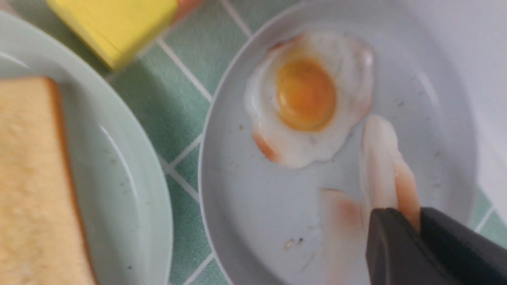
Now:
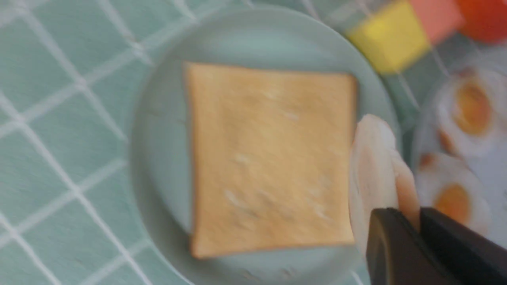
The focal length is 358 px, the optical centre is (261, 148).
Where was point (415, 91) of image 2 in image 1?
[203, 82]
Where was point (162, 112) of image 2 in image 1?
out of view
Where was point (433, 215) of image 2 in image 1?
on the gripper
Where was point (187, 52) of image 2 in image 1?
out of view
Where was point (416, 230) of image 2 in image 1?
on the gripper
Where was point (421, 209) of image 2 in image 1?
on the gripper
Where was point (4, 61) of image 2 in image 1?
out of view
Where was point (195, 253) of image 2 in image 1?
out of view
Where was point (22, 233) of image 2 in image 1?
out of view
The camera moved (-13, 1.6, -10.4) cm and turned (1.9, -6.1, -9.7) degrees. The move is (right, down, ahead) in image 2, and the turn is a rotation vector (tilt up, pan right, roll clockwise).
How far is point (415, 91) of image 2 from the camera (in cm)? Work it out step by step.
Same point in image 1: (203, 82)
Lens distortion: small
With the camera's turn undone = (203, 82) rotated by (-1.9, 6.1, 9.7) degrees = (252, 89)
Disparity in x = 252 - 415 = -163 px
Pixels from centre = 252 - 261 = -9 px
Depth = (focal length × move right - pixels from centre × move ahead) / disparity = (358 × (-13) - (-9) × (-10.4)) / (-163) = (-4654 - 93.6) / (-163) = -4747.6 / (-163) = 29.1 cm
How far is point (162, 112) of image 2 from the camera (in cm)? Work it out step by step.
Same point in image 1: out of view, so can't triangulate
Estimated depth ≈ 23.3 cm
